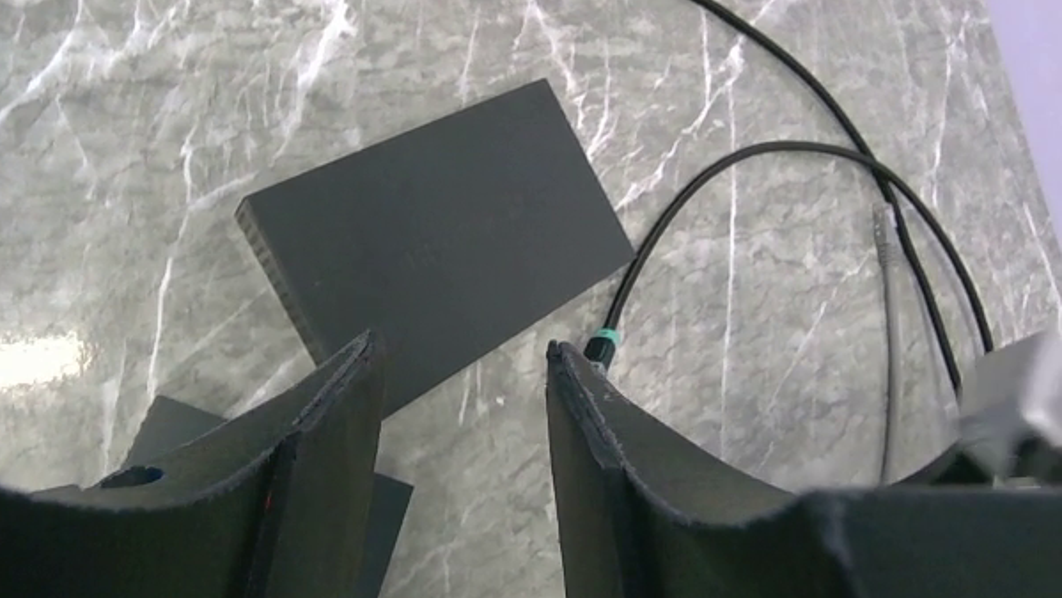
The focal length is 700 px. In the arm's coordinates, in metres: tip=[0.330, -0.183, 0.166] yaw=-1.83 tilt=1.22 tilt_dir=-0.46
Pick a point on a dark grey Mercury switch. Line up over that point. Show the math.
Dark grey Mercury switch: pixel (442, 238)
Spot straight below the gripper: (297, 407)
Gap right in the picture ≈ 0.048 m
Gap up in the picture ≈ 0.071 m
Picture right, in the arm's axes = (cos(yaw), sin(yaw)) = (cos(-1.83), sin(-1.83)) = (-0.256, -0.967)
Picture up, in the arm's axes = (-sin(yaw), cos(yaw)) = (0.967, -0.256)
Move = gap right · picture right + gap up · picture up = 0.048 · (-0.256, -0.967) + 0.071 · (0.967, -0.256) = (0.056, -0.065) m
New position = tip + move = (0.330, -0.183) + (0.056, -0.065) = (0.386, -0.248) m
Distance to move = √(0.056² + (-0.065)²) = 0.086 m
Lined up to begin with (within 0.02 m)? 0.086 ≥ 0.02, so no
